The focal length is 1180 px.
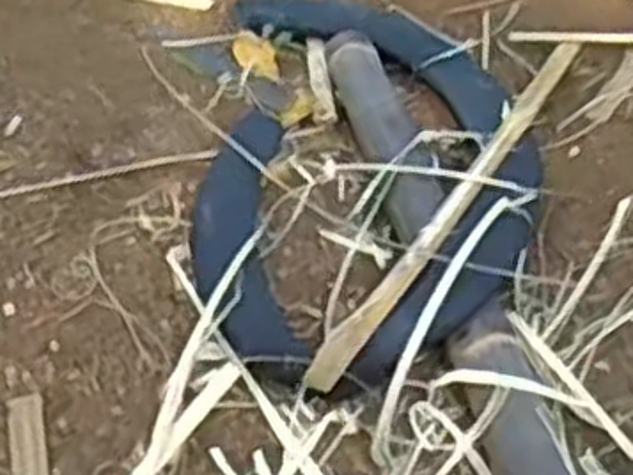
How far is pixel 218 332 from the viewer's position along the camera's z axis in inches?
43.69

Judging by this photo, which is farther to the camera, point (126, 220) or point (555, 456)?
point (126, 220)

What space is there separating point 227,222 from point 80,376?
0.227 metres

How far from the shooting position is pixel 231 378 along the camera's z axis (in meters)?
1.082

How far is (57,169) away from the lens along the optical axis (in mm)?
1266

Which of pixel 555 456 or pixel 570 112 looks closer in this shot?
pixel 555 456

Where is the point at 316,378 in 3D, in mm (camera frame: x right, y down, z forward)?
(0, 116, 982)

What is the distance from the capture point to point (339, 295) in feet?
3.835

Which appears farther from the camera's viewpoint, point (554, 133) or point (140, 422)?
point (554, 133)

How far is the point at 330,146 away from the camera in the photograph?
1328 mm

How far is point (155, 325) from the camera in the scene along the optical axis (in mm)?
1129

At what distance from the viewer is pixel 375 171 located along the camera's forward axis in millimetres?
1233

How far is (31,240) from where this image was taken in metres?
1.182

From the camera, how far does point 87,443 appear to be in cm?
104.2

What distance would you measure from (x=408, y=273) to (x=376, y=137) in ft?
0.815

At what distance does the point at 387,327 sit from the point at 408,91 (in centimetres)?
47.2

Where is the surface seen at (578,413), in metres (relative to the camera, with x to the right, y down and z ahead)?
(0.222, 0.149, 0.996)

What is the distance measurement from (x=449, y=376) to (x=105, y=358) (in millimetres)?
323

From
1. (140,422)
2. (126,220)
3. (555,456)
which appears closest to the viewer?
(555,456)

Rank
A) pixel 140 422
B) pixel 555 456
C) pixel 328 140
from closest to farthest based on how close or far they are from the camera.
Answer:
pixel 555 456 → pixel 140 422 → pixel 328 140

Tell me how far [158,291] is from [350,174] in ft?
0.834

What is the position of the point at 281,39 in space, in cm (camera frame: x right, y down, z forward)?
(-4.5, -24.9, 148.5)

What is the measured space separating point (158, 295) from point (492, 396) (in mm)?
348
